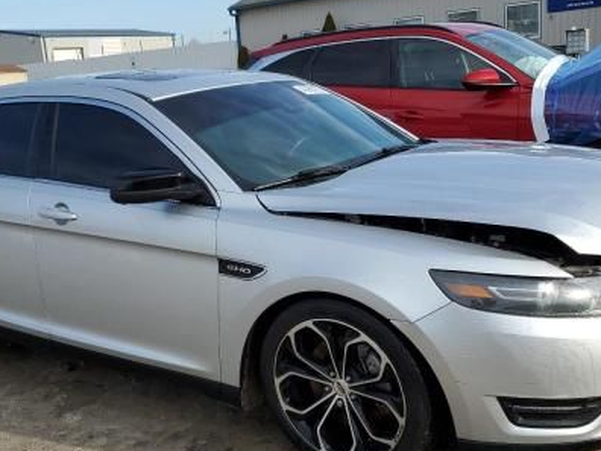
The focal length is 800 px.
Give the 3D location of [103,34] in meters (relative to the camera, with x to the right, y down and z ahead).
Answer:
(-16.21, -15.72, 66.50)

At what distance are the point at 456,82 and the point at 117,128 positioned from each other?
3.99 meters

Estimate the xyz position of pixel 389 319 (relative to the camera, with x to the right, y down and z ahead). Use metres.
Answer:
(0.31, 0.33, 2.80)

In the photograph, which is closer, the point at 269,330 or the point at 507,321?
the point at 507,321

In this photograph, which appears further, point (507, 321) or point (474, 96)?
point (474, 96)

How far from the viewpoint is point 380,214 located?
2.94 metres

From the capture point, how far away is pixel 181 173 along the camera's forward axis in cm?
334

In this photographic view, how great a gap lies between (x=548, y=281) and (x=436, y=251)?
384 mm

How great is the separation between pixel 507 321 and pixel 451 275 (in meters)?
0.24

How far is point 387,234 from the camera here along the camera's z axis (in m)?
2.90

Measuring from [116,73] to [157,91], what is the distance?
0.64 metres

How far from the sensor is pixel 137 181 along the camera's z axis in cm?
319

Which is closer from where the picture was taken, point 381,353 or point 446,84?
point 381,353

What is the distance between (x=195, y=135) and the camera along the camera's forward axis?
11.5ft

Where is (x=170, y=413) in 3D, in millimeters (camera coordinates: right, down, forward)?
(-634, 919, 3845)

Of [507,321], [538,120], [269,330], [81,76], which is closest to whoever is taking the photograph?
[507,321]

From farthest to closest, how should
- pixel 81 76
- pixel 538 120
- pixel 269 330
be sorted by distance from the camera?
1. pixel 538 120
2. pixel 81 76
3. pixel 269 330

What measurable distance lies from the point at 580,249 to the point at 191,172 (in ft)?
5.18

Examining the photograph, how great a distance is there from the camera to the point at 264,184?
11.0 ft

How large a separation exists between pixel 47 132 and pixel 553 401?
106 inches

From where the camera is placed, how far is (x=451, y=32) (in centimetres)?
717

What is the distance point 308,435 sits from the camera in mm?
3215

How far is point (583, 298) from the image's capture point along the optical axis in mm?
2667
